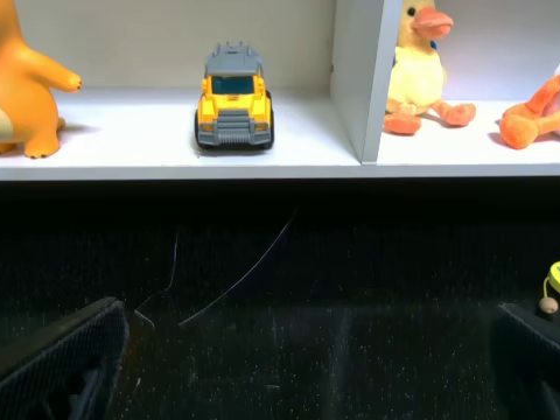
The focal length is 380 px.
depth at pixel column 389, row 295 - 0.312 m.
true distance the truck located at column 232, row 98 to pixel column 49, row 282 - 0.218 m.
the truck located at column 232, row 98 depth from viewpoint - 0.281 m.
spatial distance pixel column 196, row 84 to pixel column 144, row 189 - 0.138 m.
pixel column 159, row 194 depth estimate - 0.437 m.
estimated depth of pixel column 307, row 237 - 0.375 m.
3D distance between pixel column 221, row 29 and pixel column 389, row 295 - 0.325 m.
